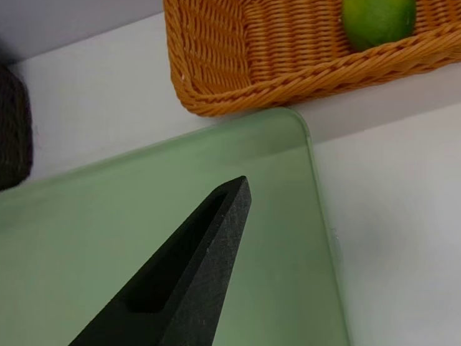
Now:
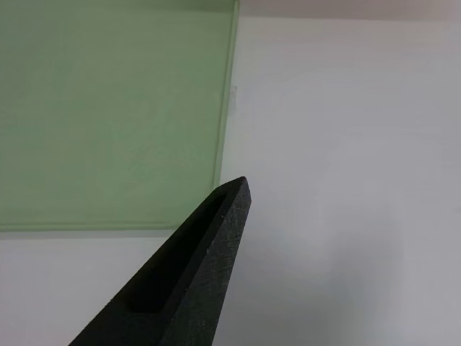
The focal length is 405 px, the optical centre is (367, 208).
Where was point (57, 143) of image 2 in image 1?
hidden
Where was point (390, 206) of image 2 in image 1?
out of view
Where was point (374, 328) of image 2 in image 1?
out of view
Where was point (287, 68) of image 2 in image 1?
[378, 196]
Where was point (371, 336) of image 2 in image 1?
out of view
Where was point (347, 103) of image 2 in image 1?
[448, 221]
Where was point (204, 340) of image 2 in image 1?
on the gripper
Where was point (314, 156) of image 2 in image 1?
[432, 290]
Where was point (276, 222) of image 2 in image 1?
out of view
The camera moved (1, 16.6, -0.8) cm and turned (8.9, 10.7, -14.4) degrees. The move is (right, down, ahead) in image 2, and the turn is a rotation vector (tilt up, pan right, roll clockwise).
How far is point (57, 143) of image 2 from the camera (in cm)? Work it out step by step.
Match in image 1: hidden, so can't triangulate
Estimated depth ≈ 31.9 cm
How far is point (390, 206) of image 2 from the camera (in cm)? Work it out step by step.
Match in image 1: out of view, so can't triangulate
Estimated depth ≈ 32.1 cm
